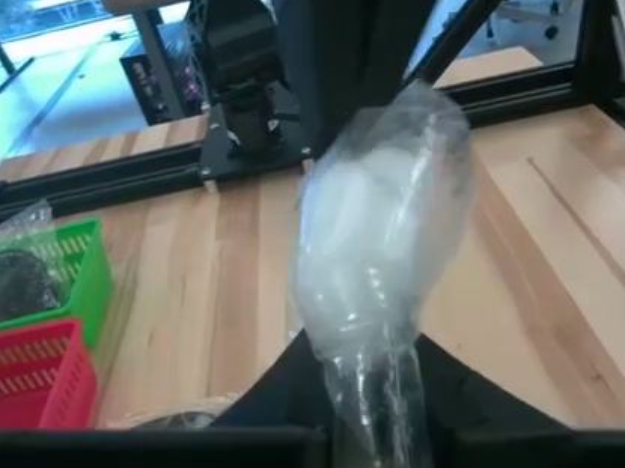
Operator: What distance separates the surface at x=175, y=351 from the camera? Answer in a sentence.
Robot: The surface at x=175, y=351 appears at a camera distance of 36.1 centimeters.
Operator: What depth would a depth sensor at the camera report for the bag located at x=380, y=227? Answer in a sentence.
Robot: Looking through the camera, the bag located at x=380, y=227 is about 8.5 centimeters away.
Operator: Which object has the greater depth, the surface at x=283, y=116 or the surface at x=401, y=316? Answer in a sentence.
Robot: For the surface at x=283, y=116 versus the surface at x=401, y=316, the deeper object is the surface at x=283, y=116.
